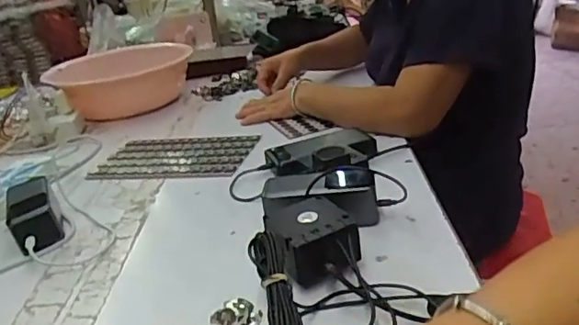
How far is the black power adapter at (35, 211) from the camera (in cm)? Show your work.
Endpoints: (18, 184), (48, 247)
Physical span ≈ 9.1 cm
Span in pixels = √((48 − 18)² + (247 − 184)²) = 70 px
Focal length ≈ 550 px
Distance = focal length × physical span ÷ span in pixels = 550 × 9.1 ÷ 70 = 71.5 cm
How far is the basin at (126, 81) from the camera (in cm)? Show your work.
Endpoints: (41, 81), (191, 47)
Physical span ≈ 36.8 cm
Span in pixels = √((191 − 41)² + (81 − 47)²) = 154 px
Distance = focal length × physical span ÷ span in pixels = 550 × 36.8 ÷ 154 = 131.4 cm
